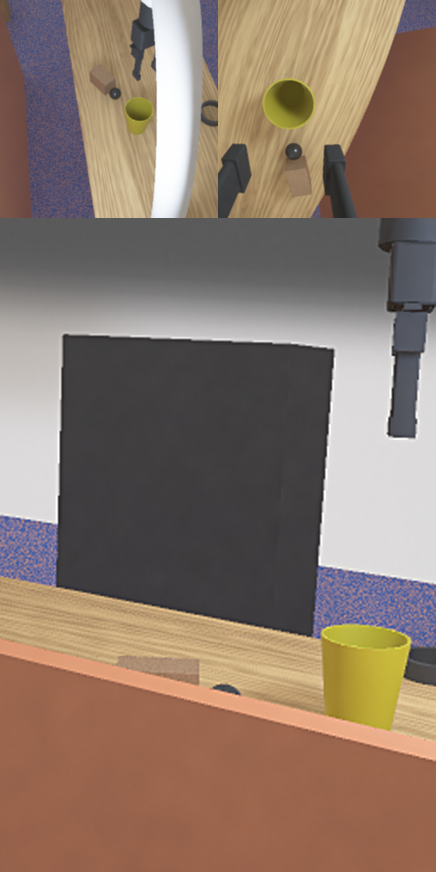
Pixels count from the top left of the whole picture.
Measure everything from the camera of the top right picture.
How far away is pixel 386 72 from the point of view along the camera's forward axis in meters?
1.079

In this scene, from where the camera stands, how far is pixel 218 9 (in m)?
0.324

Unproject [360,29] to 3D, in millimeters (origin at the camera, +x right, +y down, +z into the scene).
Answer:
(81, -182, 387)

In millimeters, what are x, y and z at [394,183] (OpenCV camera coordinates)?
(289, 305, 679)

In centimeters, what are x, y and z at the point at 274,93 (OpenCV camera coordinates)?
(-10.6, -3.2, 35.6)

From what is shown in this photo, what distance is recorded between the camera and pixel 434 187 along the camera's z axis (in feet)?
1.591

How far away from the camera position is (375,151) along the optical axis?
36.18 inches

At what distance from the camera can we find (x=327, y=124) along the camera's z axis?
1.441 feet

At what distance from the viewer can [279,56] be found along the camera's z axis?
1.244ft

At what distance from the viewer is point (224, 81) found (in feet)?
1.226

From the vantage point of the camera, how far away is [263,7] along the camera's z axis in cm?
34.2

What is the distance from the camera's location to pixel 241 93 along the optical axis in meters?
0.388
